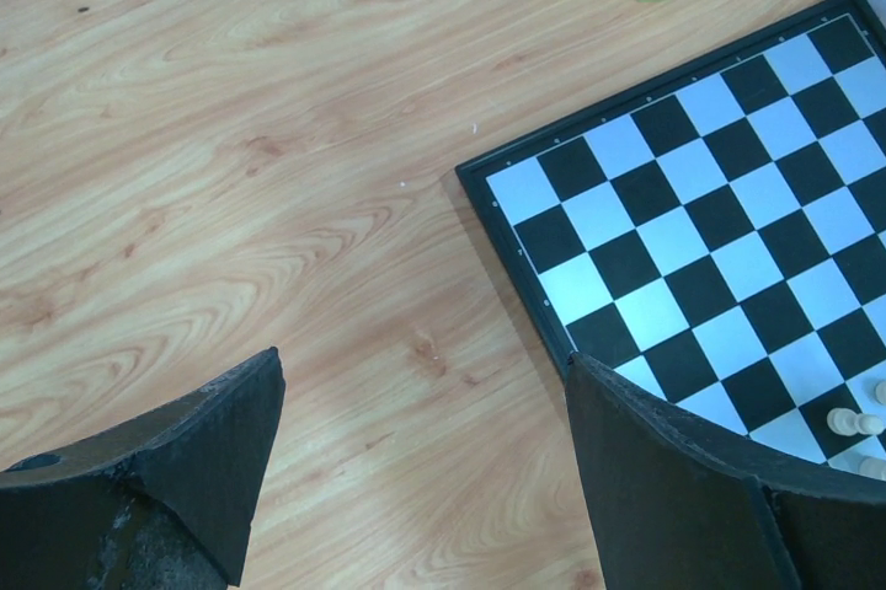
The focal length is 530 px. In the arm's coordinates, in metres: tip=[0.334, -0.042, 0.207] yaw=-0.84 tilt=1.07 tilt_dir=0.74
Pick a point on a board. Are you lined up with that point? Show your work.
Board: pixel (711, 215)
Spot straight below the gripper: (428, 382)
Gap right in the picture ≈ 0.182 m
Gap up in the picture ≈ 0.108 m
Picture right, in the arm's axes = (cos(yaw), sin(yaw)) = (cos(-0.84), sin(-0.84)) = (0.667, -0.745)
Picture up, in the arm's axes = (-sin(yaw), cos(yaw)) = (0.745, 0.667)
Move = gap right · picture right + gap up · picture up = 0.182 · (0.667, -0.745) + 0.108 · (0.745, 0.667) = (0.202, -0.064) m
New position = tip + move = (0.334, -0.042) + (0.202, -0.064) = (0.536, -0.106) m
Distance to move = √(0.202² + (-0.064)²) = 0.212 m
Lined up (within 0.02 m)? 0.212 ≥ 0.02, so no
